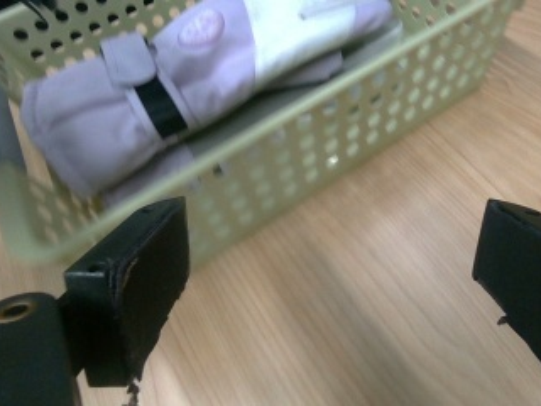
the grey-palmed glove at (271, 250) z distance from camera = Not in this picture
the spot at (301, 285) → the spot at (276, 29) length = 149mm
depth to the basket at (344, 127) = 194mm
